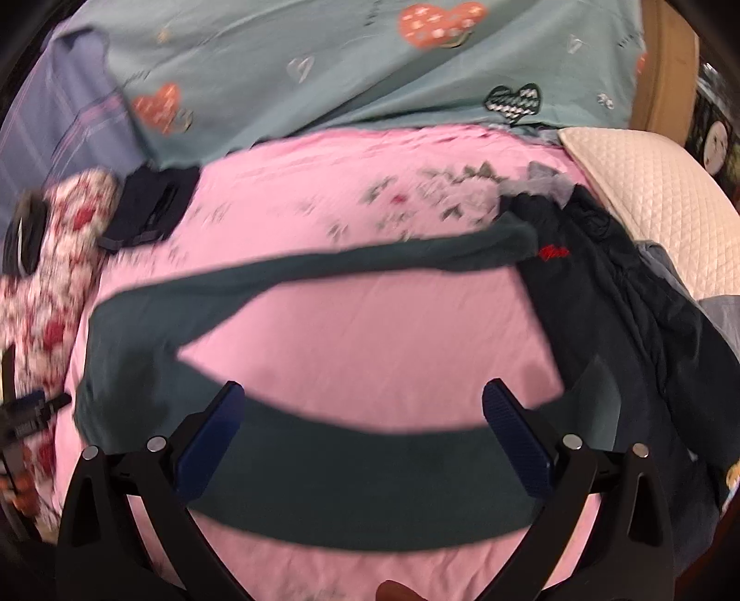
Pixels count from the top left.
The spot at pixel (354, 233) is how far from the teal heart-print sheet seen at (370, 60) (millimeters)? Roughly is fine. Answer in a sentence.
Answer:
The teal heart-print sheet seen at (370, 60) and the spot at pixel (354, 233) sit about 338 millimetres from each other.
